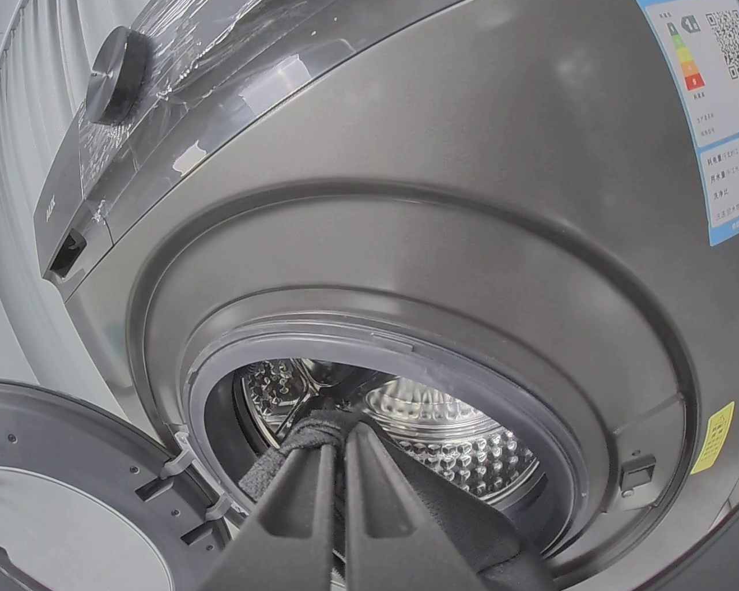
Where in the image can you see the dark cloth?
[481,538]

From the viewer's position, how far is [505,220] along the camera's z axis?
0.343 feet

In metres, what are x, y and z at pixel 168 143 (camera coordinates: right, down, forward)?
(-0.103, -0.078, 0.120)

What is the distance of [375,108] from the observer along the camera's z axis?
0.314 feet

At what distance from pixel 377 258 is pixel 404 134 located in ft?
0.17

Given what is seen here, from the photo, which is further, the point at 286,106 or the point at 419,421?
the point at 419,421

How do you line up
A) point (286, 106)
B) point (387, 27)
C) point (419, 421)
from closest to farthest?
point (387, 27) < point (286, 106) < point (419, 421)

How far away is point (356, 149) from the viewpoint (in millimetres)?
105

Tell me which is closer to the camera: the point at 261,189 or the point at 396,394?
the point at 261,189

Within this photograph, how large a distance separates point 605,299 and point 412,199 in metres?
0.09

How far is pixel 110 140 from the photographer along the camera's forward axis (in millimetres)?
125

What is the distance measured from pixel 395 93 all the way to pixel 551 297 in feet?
0.33

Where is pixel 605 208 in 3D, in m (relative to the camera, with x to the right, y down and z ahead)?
(0.086, -0.029, 0.090)

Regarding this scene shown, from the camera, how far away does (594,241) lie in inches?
3.81

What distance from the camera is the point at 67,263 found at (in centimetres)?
21.1

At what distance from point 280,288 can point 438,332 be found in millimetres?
83

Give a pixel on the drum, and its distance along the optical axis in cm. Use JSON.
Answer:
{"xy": [426, 425], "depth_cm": 46.9}

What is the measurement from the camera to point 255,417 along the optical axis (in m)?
0.33

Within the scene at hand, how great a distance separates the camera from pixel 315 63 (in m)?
0.09
